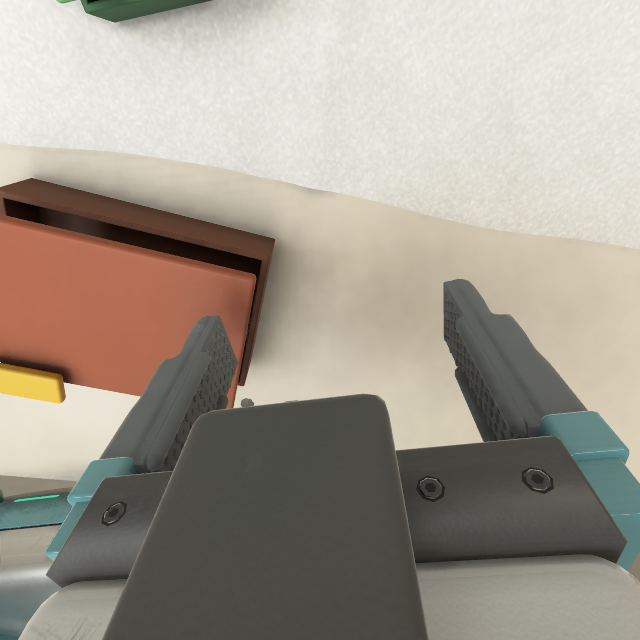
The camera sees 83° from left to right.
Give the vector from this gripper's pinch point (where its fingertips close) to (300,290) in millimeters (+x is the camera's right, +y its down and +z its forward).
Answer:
(-19, -22, 81)

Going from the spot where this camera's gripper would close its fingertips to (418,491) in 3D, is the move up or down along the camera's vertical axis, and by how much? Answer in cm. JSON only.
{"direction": "down", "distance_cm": 2.8}

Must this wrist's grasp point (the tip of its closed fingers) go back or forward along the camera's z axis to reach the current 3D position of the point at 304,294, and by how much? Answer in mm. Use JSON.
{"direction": "forward", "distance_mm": 82}

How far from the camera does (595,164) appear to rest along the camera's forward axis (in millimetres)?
195

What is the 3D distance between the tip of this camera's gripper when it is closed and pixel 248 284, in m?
0.046

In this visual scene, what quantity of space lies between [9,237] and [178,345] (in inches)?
3.42

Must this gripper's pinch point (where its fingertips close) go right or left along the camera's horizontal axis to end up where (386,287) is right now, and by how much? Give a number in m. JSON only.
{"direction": "right", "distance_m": 0.039}

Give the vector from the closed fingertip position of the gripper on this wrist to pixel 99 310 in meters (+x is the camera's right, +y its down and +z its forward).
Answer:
(-0.117, -0.007, 0.023)

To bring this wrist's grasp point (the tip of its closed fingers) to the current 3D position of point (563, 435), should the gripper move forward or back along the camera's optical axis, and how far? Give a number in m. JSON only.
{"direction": "back", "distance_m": 0.082}

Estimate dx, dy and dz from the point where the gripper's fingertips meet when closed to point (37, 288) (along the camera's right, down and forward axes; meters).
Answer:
(-0.143, -0.018, 0.017)

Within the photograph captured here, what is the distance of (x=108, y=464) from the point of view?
3.64 inches

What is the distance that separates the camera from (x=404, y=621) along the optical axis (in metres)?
0.031

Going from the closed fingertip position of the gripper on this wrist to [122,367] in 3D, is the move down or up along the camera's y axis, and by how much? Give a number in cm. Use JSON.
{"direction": "down", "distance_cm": 2.5}

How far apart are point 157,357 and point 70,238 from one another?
0.238 feet

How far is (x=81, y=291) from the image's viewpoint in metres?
0.175

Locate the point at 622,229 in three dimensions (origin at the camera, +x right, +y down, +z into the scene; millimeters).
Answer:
(181, -54, 214)

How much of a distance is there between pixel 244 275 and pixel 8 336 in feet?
0.449

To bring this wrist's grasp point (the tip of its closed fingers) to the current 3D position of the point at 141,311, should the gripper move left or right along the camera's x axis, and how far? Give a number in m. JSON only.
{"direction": "left", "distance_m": 0.096}

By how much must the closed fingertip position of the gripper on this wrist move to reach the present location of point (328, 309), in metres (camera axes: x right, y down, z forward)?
(0.000, -0.010, 0.088)

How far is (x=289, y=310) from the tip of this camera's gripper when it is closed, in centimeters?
9.3
